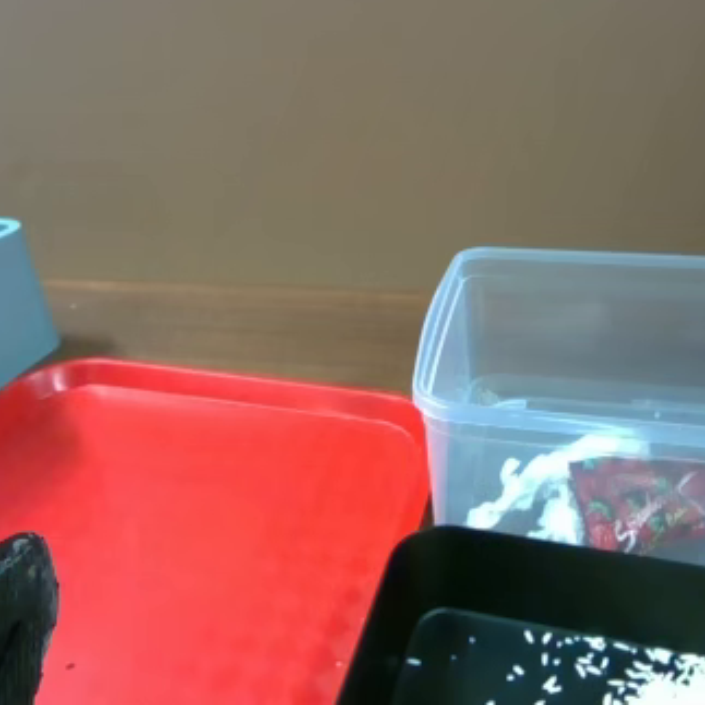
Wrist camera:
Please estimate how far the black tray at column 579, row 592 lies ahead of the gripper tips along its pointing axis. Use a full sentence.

Along where the gripper points, the separation between its tips and the black tray at column 579, row 592 is 152 mm.

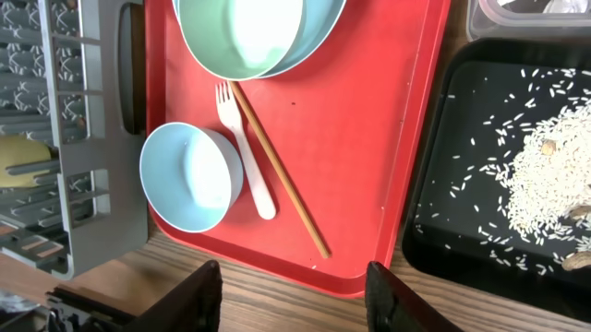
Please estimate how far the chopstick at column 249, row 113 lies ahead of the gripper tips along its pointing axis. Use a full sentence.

Along where the gripper points, the separation between its tips and the chopstick at column 249, row 113 is 235 mm.

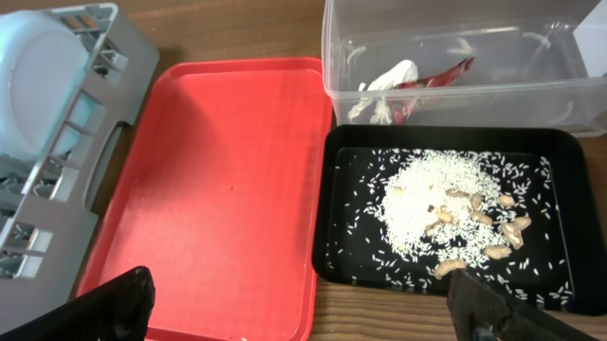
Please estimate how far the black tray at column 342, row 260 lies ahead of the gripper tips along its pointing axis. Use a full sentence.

Along where the gripper points, the separation between its tips and the black tray at column 342, row 260 is 205 mm.

